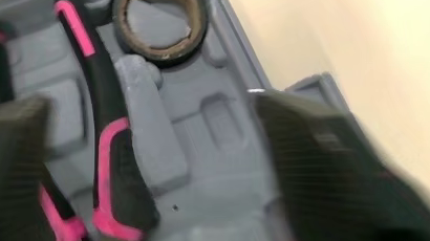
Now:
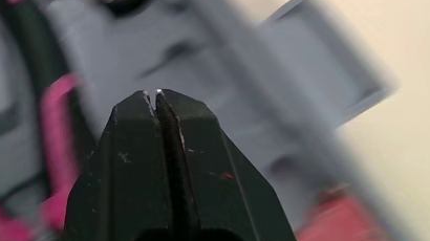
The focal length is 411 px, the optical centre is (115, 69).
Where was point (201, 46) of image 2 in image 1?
[232, 99]
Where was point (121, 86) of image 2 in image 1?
[161, 128]
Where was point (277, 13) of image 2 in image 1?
[295, 84]
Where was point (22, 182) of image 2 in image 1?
[84, 190]
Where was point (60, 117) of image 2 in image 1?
[111, 153]
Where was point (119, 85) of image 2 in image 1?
[159, 127]
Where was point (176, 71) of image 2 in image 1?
[206, 119]
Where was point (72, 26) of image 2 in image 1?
[131, 78]
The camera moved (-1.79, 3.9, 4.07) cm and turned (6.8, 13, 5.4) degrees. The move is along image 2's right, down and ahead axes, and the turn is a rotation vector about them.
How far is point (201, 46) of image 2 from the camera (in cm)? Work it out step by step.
In image 1: (232, 99)
Lens distortion: small
Corrected for the turn = (232, 99) rotated by (-6.8, -13, -5.4) degrees = (141, 140)
Shift in y = 140 − 46 = 94 px
Pixels from centre = 140 − 69 = 71 px
Depth = (focal length × move down − pixels from centre × move ahead) ÷ shift = (411 × 3.9 − 71 × 4.07) ÷ 94 = (1602.9 − 288.97) ÷ 94 = 1313.93 ÷ 94 = 14.0 cm
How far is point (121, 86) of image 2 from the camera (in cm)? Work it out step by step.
In image 1: (161, 128)
Lens distortion: small
Corrected for the turn = (161, 128) rotated by (-6.8, -13, -5.4) degrees = (75, 179)
Shift in y = 179 − 86 = 93 px
Pixels from centre = 179 − 69 = 110 px
Depth = (focal length × move down − pixels from centre × move ahead) ÷ shift = (411 × 3.9 − 110 × 4.07) ÷ 93 = (1602.9 − 447.7) ÷ 93 = 1155.2 ÷ 93 = 12.4 cm
